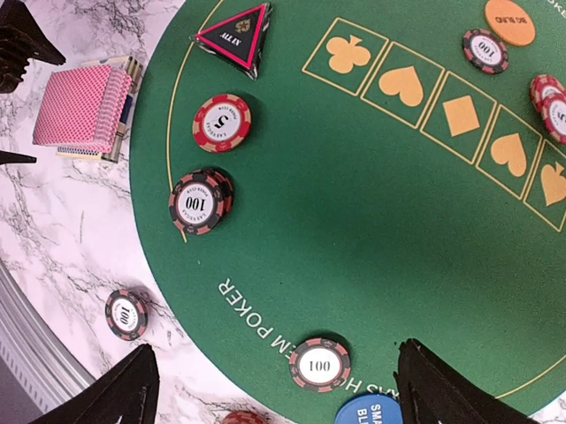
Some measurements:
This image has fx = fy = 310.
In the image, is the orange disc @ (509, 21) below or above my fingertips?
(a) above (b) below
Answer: a
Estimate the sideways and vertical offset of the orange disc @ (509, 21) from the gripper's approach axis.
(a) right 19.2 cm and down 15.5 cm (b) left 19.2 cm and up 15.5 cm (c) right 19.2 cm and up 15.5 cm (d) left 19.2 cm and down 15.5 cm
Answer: c
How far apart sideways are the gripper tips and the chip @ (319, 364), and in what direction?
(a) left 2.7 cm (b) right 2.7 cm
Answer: b
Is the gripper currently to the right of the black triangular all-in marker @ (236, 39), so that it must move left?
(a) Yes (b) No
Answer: a
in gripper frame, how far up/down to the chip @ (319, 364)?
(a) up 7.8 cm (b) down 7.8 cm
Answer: b
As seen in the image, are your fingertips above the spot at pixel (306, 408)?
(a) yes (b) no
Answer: a
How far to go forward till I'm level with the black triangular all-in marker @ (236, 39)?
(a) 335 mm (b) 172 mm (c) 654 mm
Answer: b
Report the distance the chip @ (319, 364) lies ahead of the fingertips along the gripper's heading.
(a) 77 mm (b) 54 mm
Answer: b
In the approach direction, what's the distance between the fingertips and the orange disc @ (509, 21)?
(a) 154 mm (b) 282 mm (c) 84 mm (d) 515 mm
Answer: a
